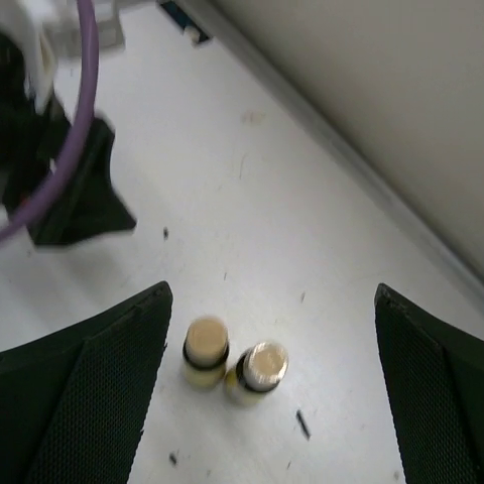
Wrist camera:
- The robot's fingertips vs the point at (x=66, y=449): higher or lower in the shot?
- higher
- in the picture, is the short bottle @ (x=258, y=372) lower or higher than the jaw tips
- lower
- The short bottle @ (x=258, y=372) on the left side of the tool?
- yes
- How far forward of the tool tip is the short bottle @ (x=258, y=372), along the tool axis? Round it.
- 0.02 m
